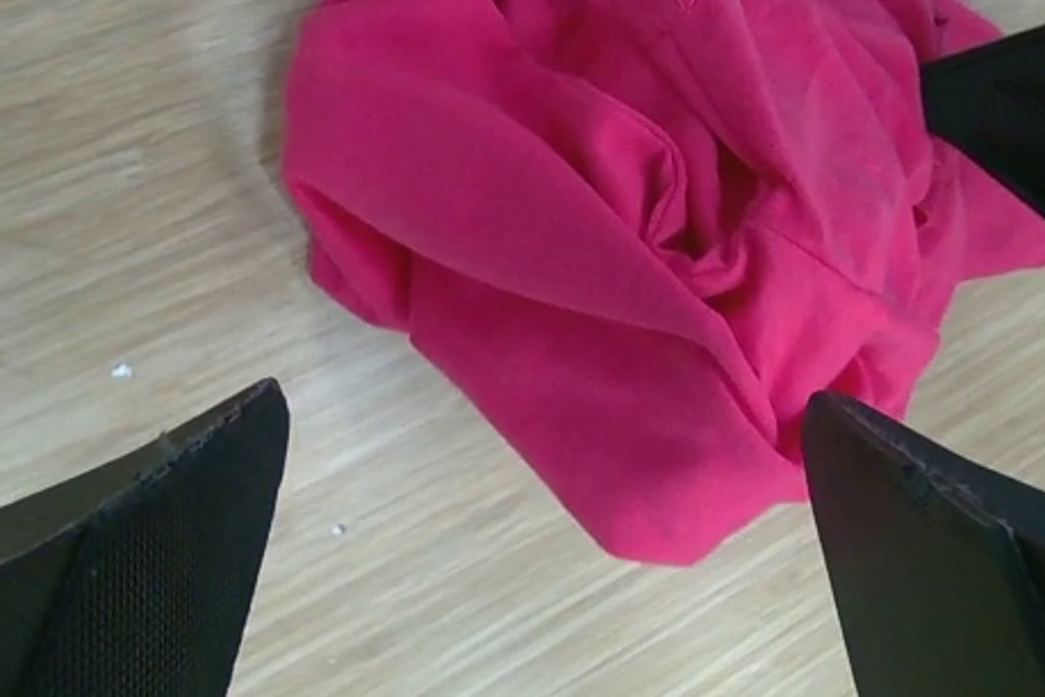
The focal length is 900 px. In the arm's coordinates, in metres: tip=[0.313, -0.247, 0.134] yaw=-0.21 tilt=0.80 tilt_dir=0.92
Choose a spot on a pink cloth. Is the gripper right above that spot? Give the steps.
Pink cloth: pixel (611, 151)
Spot straight below the gripper: (425, 316)
Error right in the picture ~ 0.027 m
Error up in the picture ~ 0.040 m
Picture right, in the arm's axes = (cos(yaw), sin(yaw)) = (cos(-0.21), sin(-0.21)) = (0.978, -0.208)
Picture up, in the arm's axes = (-sin(yaw), cos(yaw)) = (0.208, 0.978)
Move = error right * picture right + error up * picture up = 0.027 * (0.978, -0.208) + 0.040 * (0.208, 0.978) = (0.035, 0.034) m
Target = tip + move = (0.313, -0.247) + (0.035, 0.034) = (0.348, -0.213) m
Distance to move = sqrt(0.035**2 + 0.034**2) = 0.049 m
Lined up (within 0.02 m)? 0.049 >= 0.02, so no
